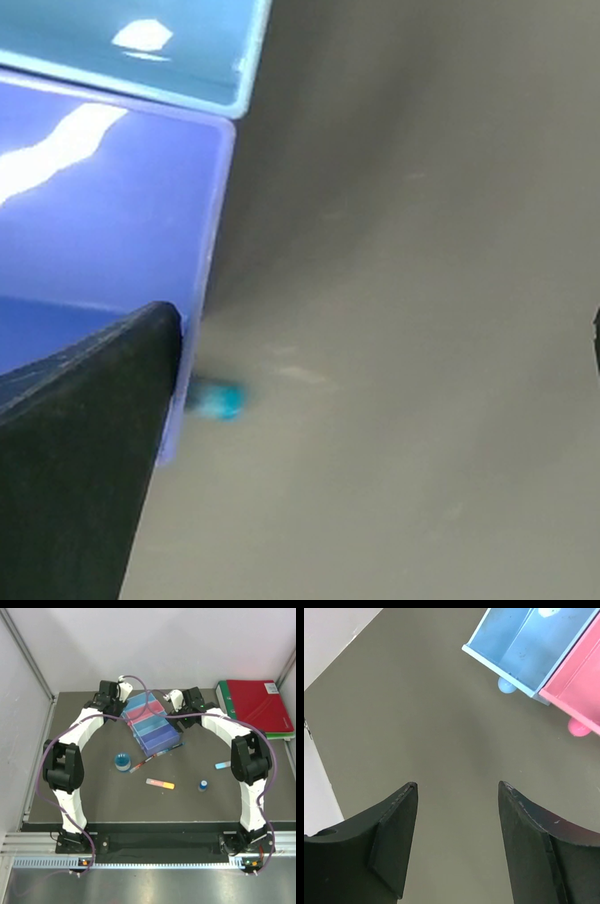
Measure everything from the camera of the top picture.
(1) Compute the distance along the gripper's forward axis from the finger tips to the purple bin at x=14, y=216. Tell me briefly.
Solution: To be level with the purple bin at x=14, y=216, the gripper must still advance 3.9cm.
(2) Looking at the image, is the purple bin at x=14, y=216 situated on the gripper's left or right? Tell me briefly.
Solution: Relative to the end effector, the purple bin at x=14, y=216 falls on the left.
